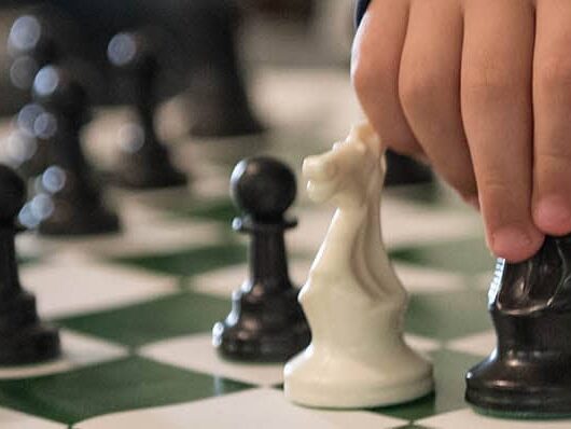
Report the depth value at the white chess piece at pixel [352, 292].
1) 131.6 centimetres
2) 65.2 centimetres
2)
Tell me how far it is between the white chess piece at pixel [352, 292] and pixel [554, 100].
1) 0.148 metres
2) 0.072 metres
2)
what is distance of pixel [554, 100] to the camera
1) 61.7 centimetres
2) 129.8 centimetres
1)
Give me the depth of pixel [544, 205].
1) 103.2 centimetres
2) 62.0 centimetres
2)
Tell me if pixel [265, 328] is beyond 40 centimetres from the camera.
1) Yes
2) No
1)
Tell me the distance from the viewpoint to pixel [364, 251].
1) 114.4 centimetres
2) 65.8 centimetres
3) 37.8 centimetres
2)
